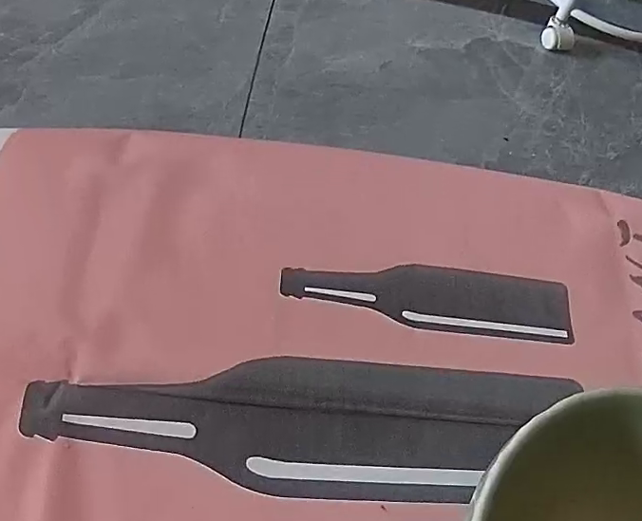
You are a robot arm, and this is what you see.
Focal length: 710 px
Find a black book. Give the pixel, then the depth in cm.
Not found
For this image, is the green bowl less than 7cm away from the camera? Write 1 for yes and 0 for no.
0
